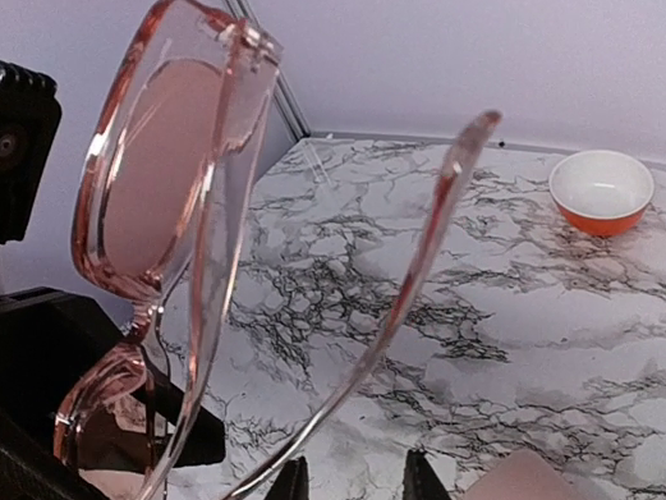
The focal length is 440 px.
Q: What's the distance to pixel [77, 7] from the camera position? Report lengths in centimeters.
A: 53.9 cm.
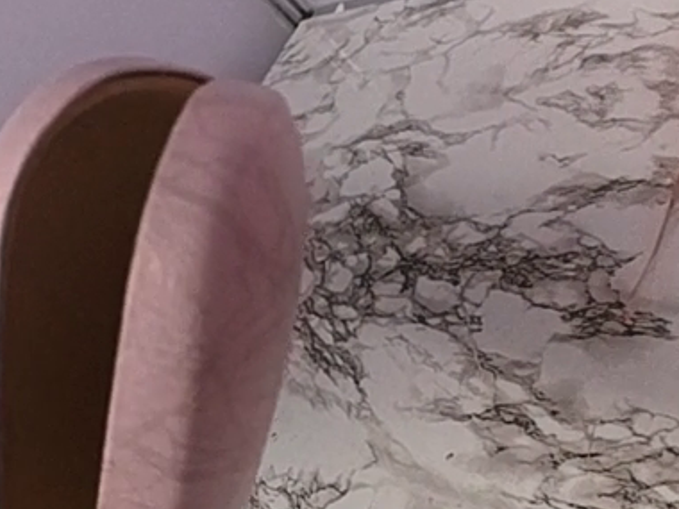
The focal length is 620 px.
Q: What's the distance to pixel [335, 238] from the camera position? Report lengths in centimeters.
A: 51.1 cm.
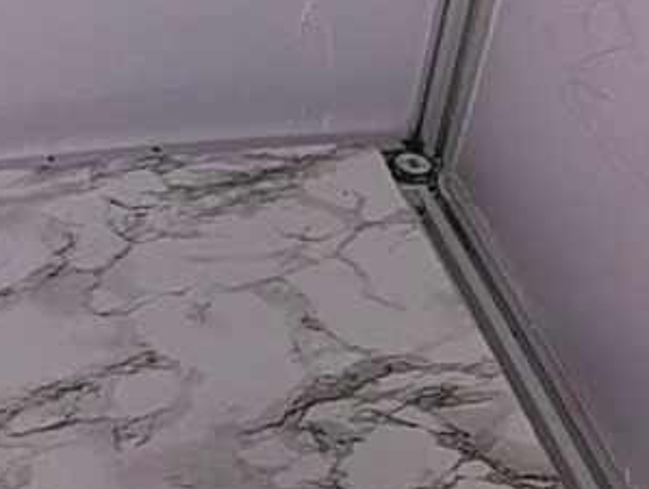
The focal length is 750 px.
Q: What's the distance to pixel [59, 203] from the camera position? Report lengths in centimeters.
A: 45.5 cm.
